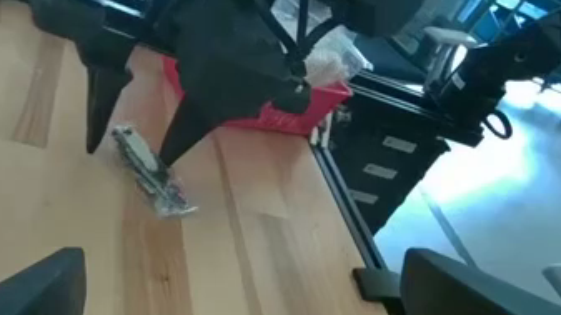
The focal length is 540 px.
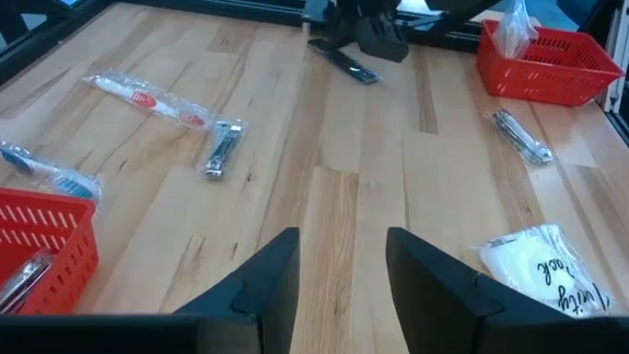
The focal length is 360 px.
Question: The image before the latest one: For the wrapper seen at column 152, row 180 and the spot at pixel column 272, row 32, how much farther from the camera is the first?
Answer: Something like 7.7cm.

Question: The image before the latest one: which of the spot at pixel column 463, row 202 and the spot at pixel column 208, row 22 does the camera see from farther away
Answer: The spot at pixel column 463, row 202 is further.

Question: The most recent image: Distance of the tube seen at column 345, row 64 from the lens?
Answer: 47.9cm from the camera.

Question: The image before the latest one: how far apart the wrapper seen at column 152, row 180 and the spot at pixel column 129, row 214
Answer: Just about 3.6cm.

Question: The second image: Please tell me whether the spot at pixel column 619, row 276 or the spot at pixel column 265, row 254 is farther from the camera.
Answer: Farther: the spot at pixel column 619, row 276

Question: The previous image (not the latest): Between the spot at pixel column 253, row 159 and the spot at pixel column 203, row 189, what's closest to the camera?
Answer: It's the spot at pixel column 203, row 189.

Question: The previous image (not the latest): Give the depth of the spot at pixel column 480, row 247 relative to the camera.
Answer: The camera is 247.4cm from the spot at pixel column 480, row 247.

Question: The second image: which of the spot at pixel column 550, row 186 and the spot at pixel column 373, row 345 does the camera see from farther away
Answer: The spot at pixel column 550, row 186, by depth.

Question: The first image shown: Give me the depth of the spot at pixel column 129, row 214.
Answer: 32.0cm.

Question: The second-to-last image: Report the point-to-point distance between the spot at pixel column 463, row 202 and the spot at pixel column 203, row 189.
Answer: approx 258.7cm

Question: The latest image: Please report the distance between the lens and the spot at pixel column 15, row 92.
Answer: Roughly 38.6cm.

